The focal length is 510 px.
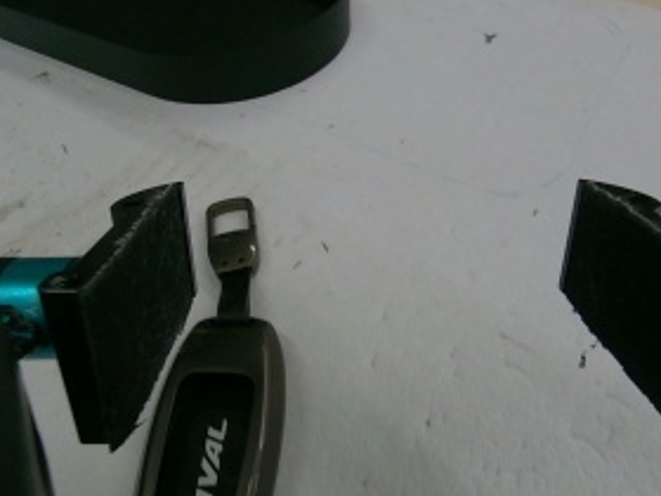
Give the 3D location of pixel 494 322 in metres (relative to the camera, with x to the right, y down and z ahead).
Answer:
(0.060, 0.027, 0.187)

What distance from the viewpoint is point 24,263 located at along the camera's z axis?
0.278ft

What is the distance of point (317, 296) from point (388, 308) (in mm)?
28

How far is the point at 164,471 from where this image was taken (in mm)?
154

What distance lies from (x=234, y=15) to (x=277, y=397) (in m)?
0.272

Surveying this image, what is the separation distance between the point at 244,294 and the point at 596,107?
205 millimetres

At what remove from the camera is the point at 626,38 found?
299 millimetres

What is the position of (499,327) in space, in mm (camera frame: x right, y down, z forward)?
(61, 29, 186)

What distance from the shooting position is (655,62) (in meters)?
0.283

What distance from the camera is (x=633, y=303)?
0.090m

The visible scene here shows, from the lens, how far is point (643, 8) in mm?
319

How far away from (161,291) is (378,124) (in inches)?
7.45

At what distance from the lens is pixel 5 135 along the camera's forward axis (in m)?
0.275

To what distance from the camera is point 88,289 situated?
2.91 inches

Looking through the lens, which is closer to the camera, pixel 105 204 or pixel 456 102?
pixel 105 204

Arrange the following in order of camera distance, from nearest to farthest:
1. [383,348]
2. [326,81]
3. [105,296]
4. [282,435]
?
1. [105,296]
2. [282,435]
3. [383,348]
4. [326,81]

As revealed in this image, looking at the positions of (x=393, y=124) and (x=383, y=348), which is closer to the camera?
(x=383, y=348)
